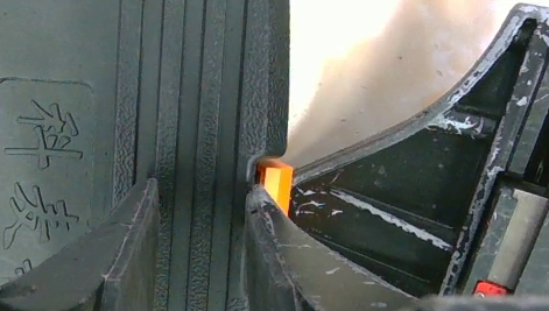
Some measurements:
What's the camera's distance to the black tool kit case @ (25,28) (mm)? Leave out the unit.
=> 127
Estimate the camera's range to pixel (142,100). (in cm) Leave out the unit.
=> 13.6
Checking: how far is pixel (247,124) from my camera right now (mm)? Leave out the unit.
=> 145
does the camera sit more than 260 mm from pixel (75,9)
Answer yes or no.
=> no
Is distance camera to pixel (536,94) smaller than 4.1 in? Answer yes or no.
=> no
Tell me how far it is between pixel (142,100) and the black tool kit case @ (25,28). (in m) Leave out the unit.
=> 0.037
